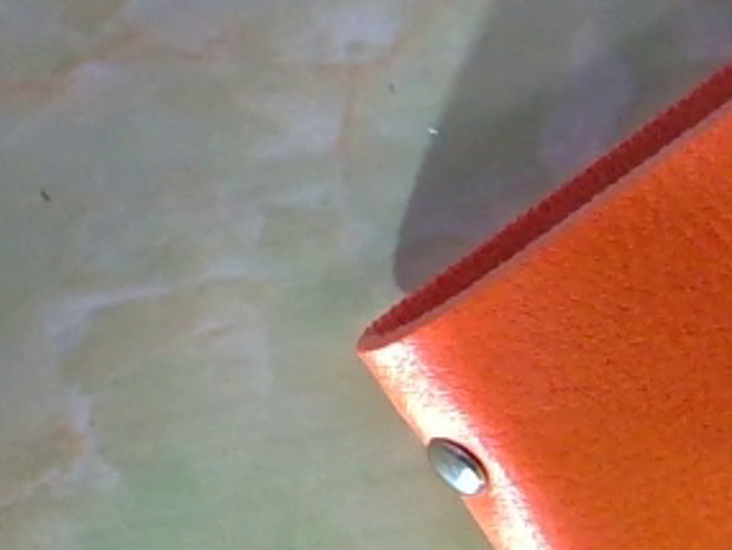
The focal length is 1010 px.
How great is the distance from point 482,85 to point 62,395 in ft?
0.172

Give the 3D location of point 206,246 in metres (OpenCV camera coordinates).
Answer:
(-0.016, -0.003, 0.100)

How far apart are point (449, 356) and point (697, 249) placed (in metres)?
0.023

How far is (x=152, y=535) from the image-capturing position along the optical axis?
104 millimetres

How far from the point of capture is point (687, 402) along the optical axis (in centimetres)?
9.3

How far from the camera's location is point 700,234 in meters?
0.091

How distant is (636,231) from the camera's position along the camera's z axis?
0.090 m

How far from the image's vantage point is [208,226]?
10.0cm

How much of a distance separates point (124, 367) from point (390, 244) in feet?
0.097

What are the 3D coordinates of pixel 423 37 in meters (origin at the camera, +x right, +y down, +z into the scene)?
(0.006, -0.024, 0.100)

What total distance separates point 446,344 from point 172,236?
0.029 metres

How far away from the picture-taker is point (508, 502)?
0.308 ft

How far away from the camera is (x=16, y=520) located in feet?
0.334

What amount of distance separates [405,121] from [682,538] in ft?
0.148

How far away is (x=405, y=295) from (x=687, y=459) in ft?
0.096

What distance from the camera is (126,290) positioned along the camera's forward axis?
0.328ft

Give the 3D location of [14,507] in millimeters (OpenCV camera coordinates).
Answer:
(-36, 24, 102)

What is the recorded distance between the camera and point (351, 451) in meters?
0.105
